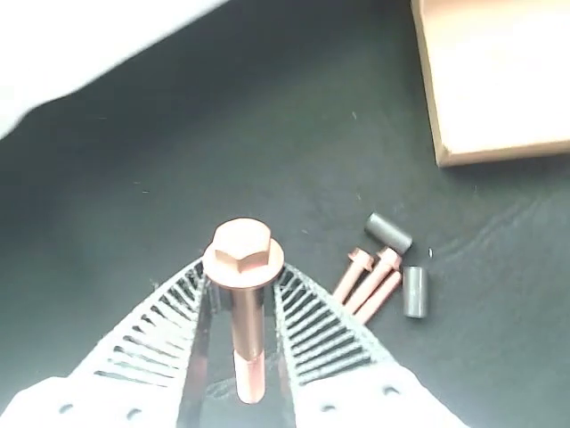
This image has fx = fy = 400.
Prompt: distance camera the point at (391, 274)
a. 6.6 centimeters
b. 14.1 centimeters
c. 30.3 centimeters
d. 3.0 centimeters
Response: c

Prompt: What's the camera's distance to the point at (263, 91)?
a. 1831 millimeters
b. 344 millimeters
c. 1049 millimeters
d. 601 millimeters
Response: b

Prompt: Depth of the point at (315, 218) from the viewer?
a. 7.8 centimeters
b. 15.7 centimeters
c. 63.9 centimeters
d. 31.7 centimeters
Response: d

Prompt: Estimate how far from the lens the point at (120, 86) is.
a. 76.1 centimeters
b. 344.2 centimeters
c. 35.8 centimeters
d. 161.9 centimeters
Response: c

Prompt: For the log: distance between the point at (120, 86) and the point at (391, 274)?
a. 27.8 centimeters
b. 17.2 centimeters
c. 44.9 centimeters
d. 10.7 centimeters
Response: a

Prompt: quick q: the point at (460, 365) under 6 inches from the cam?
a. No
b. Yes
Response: a

